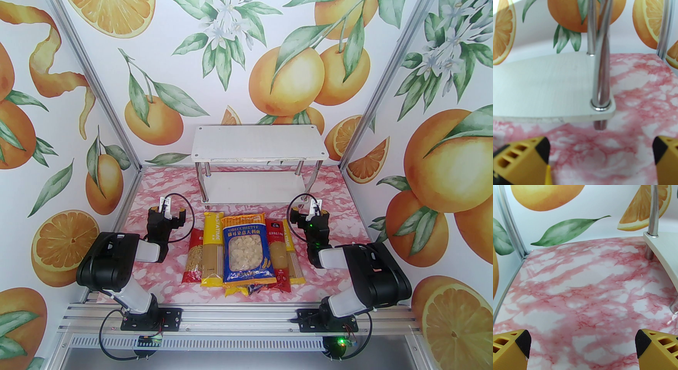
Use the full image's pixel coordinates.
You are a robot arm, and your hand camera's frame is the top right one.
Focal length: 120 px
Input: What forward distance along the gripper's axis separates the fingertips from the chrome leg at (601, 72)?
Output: 0.062 metres
